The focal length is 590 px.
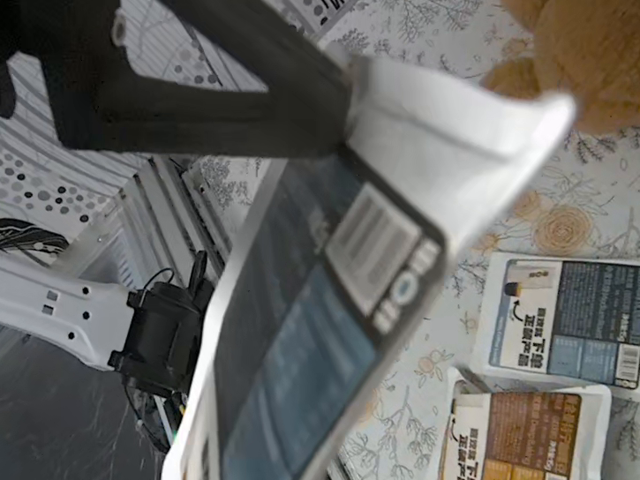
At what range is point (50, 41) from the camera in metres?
0.13

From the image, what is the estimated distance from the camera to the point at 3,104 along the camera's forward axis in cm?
13.8

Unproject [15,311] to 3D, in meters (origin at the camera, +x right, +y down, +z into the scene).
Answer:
(-0.228, 0.049, 0.407)

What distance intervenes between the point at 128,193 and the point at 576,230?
0.54 meters

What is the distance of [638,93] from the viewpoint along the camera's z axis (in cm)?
44.5

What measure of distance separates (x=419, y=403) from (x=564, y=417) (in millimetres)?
114

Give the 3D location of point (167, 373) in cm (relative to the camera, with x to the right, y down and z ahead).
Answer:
(-12.8, 10.4, 47.0)

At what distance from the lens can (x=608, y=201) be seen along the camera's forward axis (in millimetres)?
492

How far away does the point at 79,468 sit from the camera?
637 millimetres

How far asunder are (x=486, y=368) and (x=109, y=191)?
54.6 cm

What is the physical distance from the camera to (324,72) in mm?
116

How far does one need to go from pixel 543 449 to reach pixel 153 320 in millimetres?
294

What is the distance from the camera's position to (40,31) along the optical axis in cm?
13.1

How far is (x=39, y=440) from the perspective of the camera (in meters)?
0.69

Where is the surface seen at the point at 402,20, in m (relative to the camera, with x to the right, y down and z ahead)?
(0.078, -0.210, 0.657)

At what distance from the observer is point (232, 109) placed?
12.9cm
